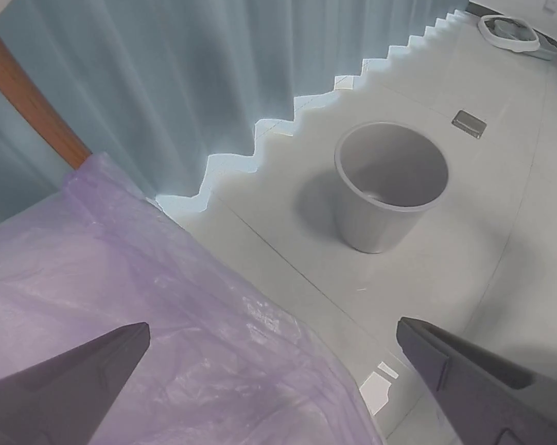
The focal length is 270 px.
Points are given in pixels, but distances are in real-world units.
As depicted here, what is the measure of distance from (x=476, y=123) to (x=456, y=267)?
1.997 ft

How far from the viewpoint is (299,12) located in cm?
63.1

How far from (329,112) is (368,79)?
0.29 metres

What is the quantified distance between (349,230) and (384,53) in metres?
0.92

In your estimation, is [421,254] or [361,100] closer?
[421,254]

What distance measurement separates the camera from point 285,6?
0.52 metres

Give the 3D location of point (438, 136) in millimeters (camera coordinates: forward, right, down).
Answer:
(805, 554, -284)

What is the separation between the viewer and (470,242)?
614 mm

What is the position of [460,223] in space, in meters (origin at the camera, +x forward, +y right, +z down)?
(0.644, 0.495, 0.011)

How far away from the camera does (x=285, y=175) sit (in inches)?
30.59

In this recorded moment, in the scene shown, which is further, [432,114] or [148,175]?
[432,114]

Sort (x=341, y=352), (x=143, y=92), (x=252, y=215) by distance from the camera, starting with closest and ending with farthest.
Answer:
(x=143, y=92) → (x=341, y=352) → (x=252, y=215)

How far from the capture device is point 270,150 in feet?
2.74

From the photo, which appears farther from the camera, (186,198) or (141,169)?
(186,198)

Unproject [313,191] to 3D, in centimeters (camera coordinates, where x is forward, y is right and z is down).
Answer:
(74.0, 9.9, -8.7)

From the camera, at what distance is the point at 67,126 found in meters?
0.21

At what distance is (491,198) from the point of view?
66.5 centimetres

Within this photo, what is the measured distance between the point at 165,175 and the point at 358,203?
470 mm

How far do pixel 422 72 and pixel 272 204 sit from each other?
94.2cm

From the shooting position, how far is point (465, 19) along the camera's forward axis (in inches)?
51.33

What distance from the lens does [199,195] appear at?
2.519 feet

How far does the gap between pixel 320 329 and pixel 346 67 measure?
91.8cm

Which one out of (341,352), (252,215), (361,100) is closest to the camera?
(341,352)
